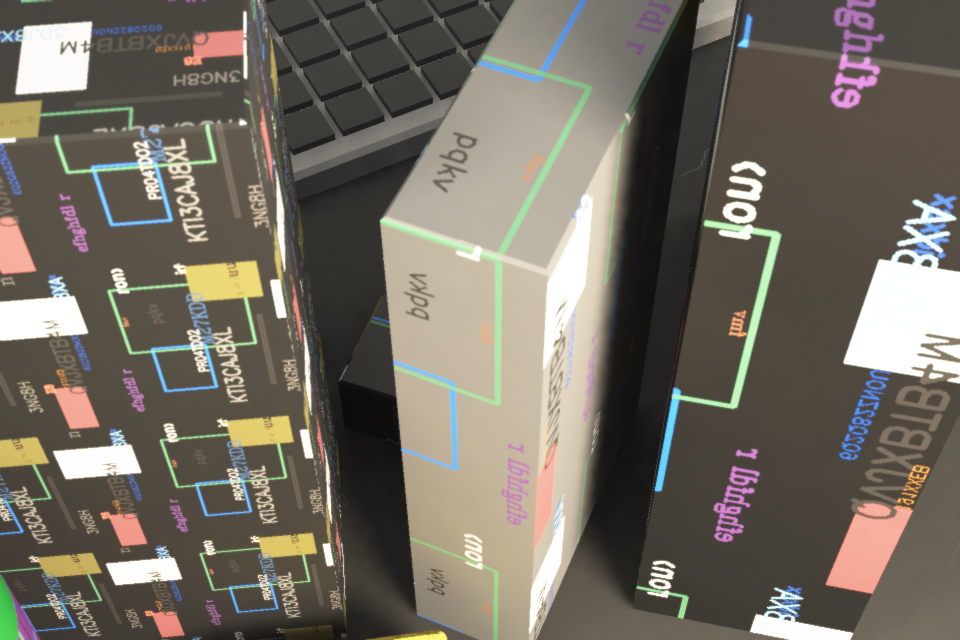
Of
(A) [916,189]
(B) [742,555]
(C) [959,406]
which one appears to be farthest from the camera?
(B) [742,555]

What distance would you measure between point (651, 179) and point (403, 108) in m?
0.188

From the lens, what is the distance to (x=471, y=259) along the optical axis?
271 millimetres

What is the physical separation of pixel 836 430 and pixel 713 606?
99mm

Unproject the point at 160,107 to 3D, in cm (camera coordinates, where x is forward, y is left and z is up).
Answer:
(24.5, 5.4, 3.6)

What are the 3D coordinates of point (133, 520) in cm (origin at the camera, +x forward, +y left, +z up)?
(34.6, 8.3, -4.8)

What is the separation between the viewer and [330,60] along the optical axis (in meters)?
0.525

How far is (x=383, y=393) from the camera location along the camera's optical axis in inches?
16.87

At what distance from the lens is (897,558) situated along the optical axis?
42.5 centimetres

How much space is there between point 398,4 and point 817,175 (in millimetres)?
310

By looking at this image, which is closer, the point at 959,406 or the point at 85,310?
the point at 85,310

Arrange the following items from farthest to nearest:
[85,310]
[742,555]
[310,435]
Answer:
1. [742,555]
2. [310,435]
3. [85,310]

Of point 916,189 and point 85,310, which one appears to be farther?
point 85,310

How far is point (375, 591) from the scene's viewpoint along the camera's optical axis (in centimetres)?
42.0

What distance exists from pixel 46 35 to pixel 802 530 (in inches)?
8.43

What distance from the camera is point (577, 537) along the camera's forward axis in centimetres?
42.2

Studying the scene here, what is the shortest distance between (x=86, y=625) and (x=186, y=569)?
4.1 centimetres

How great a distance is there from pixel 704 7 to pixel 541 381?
0.958 feet

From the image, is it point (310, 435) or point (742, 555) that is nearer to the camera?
point (310, 435)

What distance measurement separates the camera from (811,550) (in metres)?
0.367

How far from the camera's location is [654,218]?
364 millimetres

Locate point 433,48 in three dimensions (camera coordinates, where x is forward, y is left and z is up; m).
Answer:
(0.528, 0.017, 0.099)

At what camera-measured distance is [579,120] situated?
0.944ft
